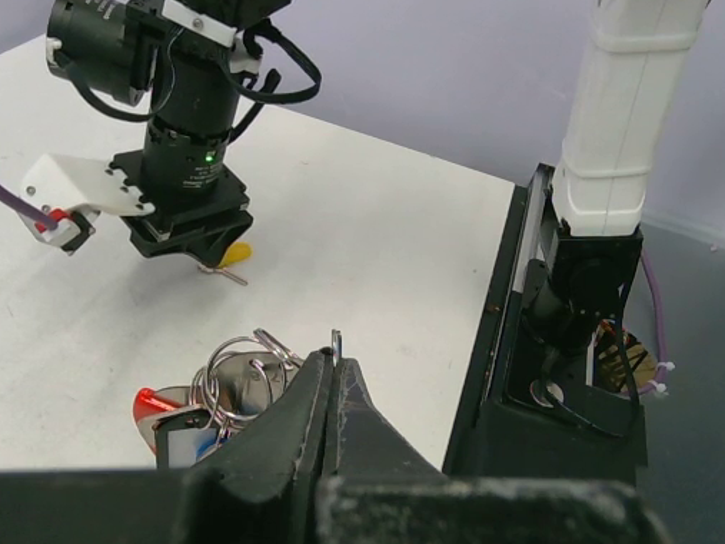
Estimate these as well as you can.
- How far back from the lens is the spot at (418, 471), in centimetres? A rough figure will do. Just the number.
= 7
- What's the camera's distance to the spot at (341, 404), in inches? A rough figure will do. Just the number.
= 4
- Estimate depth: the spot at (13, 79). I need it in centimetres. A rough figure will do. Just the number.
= 71
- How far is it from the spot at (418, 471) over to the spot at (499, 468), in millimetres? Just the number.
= 390
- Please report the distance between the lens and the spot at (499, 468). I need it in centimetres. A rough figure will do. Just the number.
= 43
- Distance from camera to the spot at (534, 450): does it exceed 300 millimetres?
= yes
